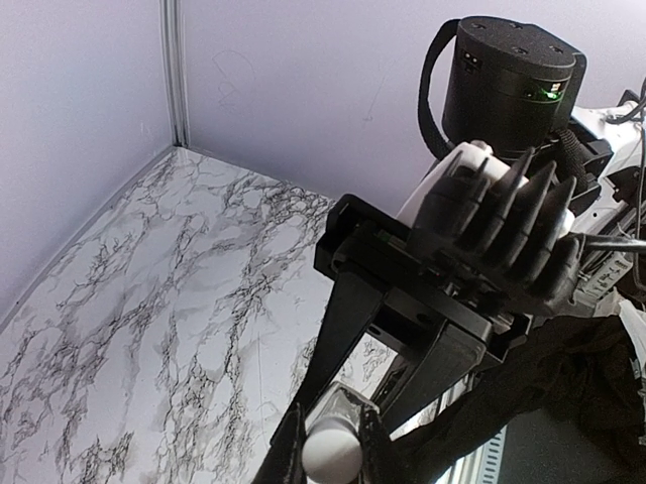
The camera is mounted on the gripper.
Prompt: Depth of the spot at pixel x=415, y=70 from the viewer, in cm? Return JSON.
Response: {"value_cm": 50.9}

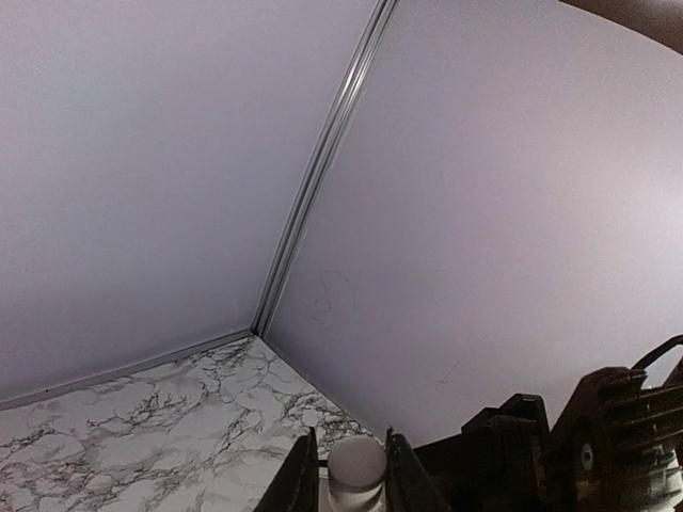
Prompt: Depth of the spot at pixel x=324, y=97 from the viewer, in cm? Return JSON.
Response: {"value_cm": 68.6}

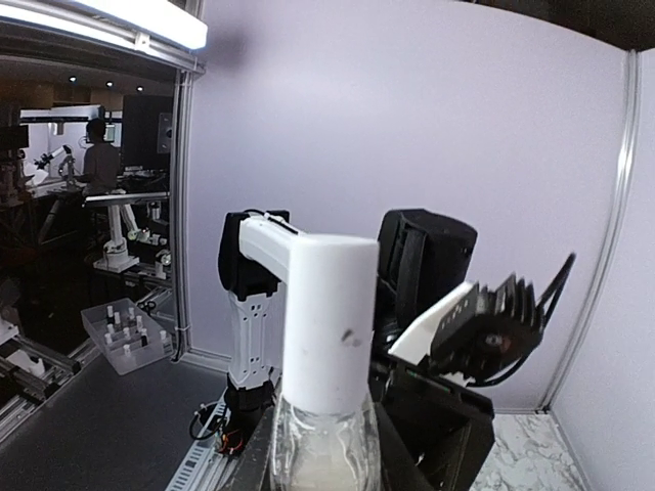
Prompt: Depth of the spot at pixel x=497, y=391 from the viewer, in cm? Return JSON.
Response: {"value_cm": 79.8}

